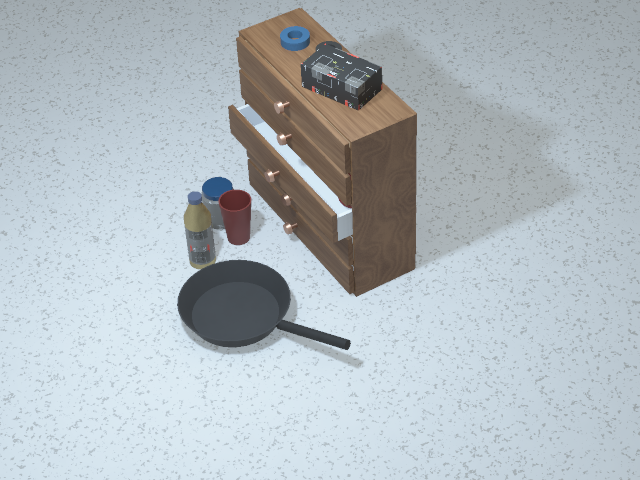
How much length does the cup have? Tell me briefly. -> It's 0.12 m long.
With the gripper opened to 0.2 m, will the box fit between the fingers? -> yep
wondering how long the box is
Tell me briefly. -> 0.16 m or so.
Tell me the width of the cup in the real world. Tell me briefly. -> 0.06 m
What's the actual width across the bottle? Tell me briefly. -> Just about 0.06 m.
